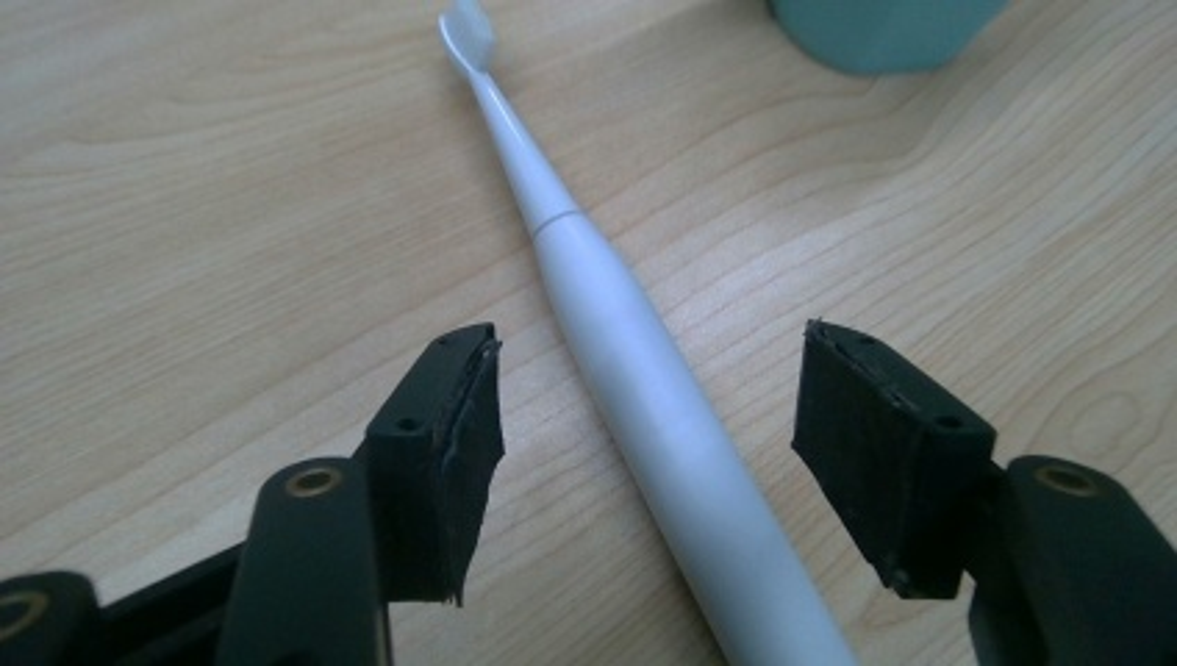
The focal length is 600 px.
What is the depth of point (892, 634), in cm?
14.5
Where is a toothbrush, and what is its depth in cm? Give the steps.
Location: (650, 403)
Edges: (581, 373), (664, 328)
Apparent size = √((664 - 581)² + (373 - 328)²) = 94 px
Actual size ≈ 2.4 cm
Depth = focal length × actual size / apparent size = 600 × 2.4 / 94 = 15.3 cm
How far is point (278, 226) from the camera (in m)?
0.173
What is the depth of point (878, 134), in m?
0.189
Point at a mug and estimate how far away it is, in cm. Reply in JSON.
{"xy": [884, 29], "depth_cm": 17.7}
